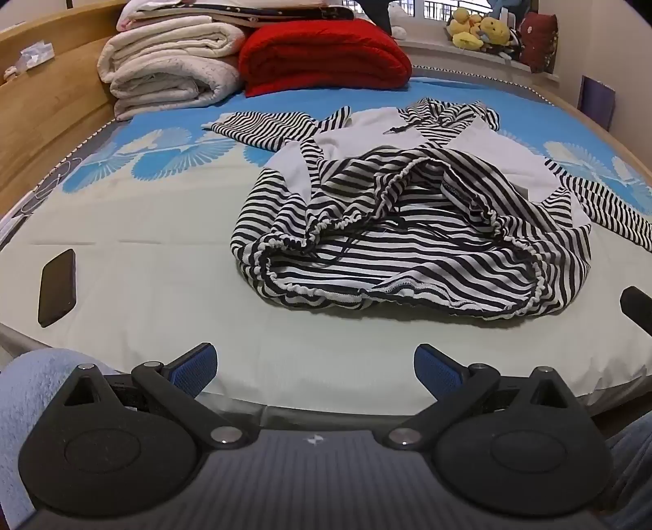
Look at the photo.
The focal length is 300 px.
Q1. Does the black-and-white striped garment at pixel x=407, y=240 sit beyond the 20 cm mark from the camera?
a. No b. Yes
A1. b

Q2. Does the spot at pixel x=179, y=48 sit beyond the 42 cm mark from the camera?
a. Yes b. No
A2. a

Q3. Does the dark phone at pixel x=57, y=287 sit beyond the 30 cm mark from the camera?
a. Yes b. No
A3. a

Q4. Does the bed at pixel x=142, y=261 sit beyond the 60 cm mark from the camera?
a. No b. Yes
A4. a

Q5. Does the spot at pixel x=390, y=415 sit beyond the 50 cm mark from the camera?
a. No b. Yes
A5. a

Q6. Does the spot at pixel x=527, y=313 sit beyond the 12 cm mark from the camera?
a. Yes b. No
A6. a

